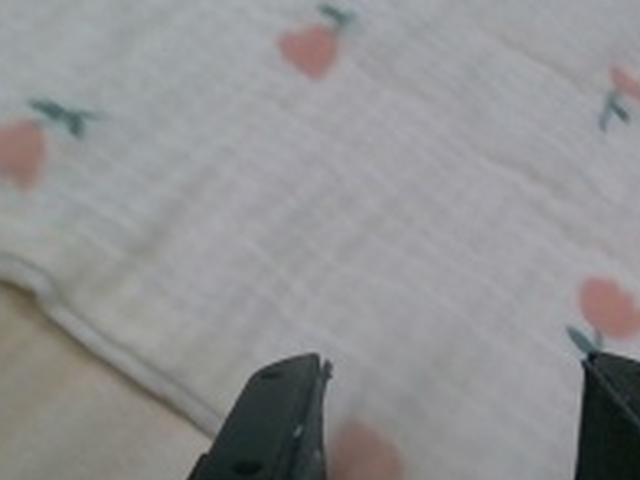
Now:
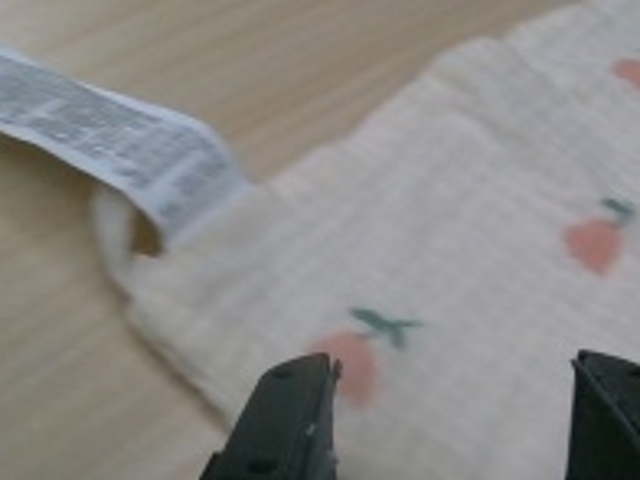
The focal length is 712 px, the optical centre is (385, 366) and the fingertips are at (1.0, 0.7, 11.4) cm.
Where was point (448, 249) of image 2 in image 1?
[151, 52]
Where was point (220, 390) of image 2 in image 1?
out of view
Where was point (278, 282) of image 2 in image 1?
out of view
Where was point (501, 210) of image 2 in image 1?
[216, 19]
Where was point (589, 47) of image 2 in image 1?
out of view
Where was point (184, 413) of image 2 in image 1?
out of view
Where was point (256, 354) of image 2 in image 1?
out of view
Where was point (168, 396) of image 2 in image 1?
out of view
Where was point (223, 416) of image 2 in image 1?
out of view
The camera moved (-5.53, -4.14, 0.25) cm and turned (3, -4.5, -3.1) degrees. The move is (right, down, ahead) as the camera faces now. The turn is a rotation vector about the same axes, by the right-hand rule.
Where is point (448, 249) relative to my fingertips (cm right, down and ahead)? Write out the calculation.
Match in image 1: (151, 52)
Lens distortion: small
With the camera's turn undone = (151, 52) rotated by (-3, 4.5, 3.1) degrees = (231, 91)
Shift in x = 231 − 448 = -217 px
Pixels from centre = 231 − 385 = -154 px
Depth = (focal length × move right − pixels from centre × move ahead) / shift = (712 × (-5.53) − (-154) × 0.25) / (-217) = (-3937.36 − (-38.5)) / (-217) = -3898.86 / (-217) = 18.0 cm
Right of the camera = (x − centre x) × depth / focal length = (448 − 385) × 18.0 / 712 = 1.6 cm
Down from the camera = (y − centre y) × depth / focal length = (249 − 366) × 18.0 / 712 = -3.0 cm
Offset = (right, down, depth) − fingertips = (1.6, -3.0, 18.0) − (1.0, 0.7, 11.4) = (0.6, -3.7, 6.6) cm
Between the fingers? no
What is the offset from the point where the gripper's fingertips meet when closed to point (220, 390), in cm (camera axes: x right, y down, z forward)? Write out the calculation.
Match in image 1: out of view, so can't triangulate
Depth ≈ 14.5 cm
Right of the camera = (x − centre x) × depth / focal length = (220 − 385) × 14.5 / 712 = -3.4 cm
Down from the camera = (y − centre y) × depth / focal length = (390 − 366) × 14.5 / 712 = 0.5 cm
Offset = (right, down, depth) − fingertips = (-3.4, 0.5, 14.5) − (1.0, 0.7, 11.4) = (-4.4, -0.2, 3.1) cm
Between the fingers? no
